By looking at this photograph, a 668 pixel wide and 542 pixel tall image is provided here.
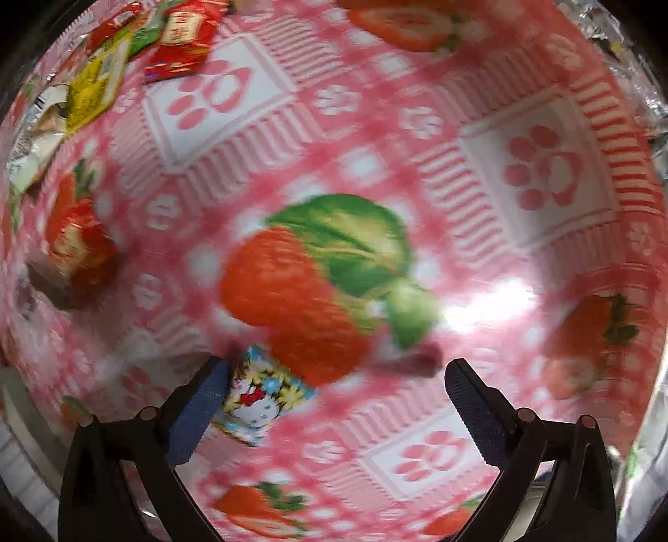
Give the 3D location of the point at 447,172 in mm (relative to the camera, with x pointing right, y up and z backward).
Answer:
(55, 56, -111)

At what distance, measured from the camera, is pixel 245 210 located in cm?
11.5

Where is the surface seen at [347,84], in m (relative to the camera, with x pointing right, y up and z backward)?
(0.006, 0.102, -0.103)

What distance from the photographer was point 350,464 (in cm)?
14.3

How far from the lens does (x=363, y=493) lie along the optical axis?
0.150 meters

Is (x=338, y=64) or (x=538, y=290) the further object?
(x=538, y=290)

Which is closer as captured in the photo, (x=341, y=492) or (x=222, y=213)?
(x=222, y=213)

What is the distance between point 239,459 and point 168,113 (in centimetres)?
23.0

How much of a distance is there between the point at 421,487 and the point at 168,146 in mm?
290

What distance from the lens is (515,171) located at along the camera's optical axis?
11.0 cm

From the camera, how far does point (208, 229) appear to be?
0.382 feet

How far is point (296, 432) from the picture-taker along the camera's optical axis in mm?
137

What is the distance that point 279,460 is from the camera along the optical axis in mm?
142

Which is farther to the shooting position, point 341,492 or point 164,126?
point 341,492

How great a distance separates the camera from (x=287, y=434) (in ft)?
0.450

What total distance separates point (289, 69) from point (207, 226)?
9.5 cm

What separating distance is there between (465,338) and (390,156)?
0.336 feet

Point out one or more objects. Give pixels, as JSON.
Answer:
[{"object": "cartoon-cat candy", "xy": [259, 400]}]
